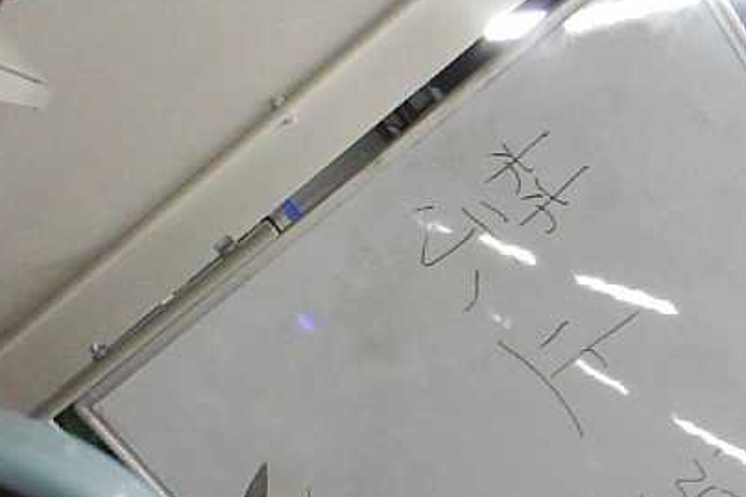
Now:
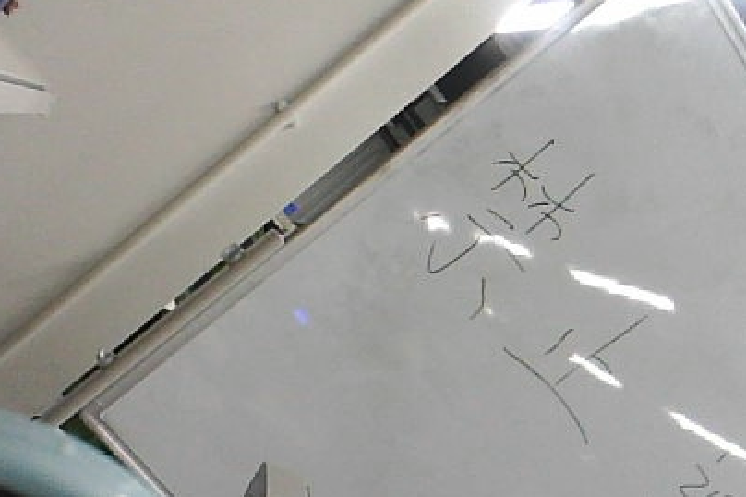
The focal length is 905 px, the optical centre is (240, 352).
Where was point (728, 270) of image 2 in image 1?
[723, 263]
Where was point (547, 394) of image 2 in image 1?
[542, 387]
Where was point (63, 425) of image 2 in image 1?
[59, 421]
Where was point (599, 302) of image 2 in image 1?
[593, 294]
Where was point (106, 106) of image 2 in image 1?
[103, 101]
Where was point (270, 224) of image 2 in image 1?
[266, 219]
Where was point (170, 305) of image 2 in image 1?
[167, 300]
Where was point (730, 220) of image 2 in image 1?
[725, 213]
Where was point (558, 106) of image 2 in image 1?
[552, 98]
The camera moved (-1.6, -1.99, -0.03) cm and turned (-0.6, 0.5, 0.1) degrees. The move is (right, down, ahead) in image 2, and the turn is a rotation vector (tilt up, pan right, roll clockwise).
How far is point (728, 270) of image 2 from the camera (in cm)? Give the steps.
Match in image 1: (723, 263)
Lens distortion: small
With the camera's turn undone = (723, 263) rotated by (0.6, -0.5, -0.1) degrees = (713, 253)
Parallax in y = 253 - 270 = -17 px
Pixels from centre = 253 - 352 = -99 px
Depth = (focal length · move down - pixels from centre · move ahead) / parallax = (905 · (-1.99) - (-99) · (-0.03)) / (-17) = (-1800.95 - 2.97) / (-17) = -1803.92 / (-17) = 106.1 cm
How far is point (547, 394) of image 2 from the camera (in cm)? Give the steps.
Match in image 1: (542, 387)
Lens distortion: small
With the camera's turn undone = (542, 387) rotated by (0.6, -0.5, -0.1) degrees = (533, 377)
Parallax in y = 377 - 394 = -17 px
Pixels from centre = 377 - 352 = 25 px
Depth = (focal length · move down - pixels from centre · move ahead) / parallax = (905 · (-1.99) - 25 · (-0.03)) / (-17) = (-1800.95 - (-0.75)) / (-17) = -1800.2 / (-17) = 105.9 cm
